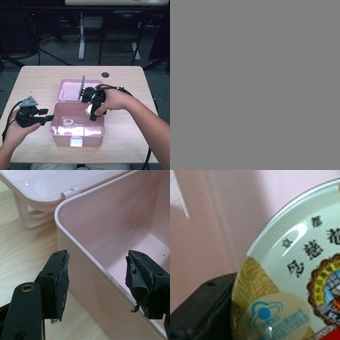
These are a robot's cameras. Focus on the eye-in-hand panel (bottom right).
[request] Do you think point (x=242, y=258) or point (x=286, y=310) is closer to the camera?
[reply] Point (x=286, y=310)
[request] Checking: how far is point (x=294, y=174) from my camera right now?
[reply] 23.9 cm
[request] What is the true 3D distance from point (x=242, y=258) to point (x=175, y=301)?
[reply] 6.0 cm
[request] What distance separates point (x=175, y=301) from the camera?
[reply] 27.3 cm
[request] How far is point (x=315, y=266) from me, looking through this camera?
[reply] 6.9 cm
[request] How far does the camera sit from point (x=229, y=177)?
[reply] 24.9 cm
